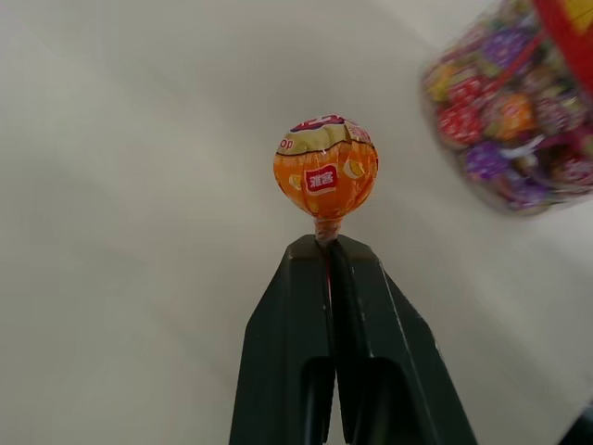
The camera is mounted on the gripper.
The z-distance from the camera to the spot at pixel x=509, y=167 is 8 inches.
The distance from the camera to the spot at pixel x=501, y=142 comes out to 8 inches.
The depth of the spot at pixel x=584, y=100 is 6 inches.
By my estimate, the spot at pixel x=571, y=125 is 7 inches from the camera.
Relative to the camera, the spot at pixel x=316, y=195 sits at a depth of 3 inches.
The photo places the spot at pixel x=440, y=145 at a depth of 9 inches.
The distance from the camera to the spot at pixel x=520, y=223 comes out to 10 inches.
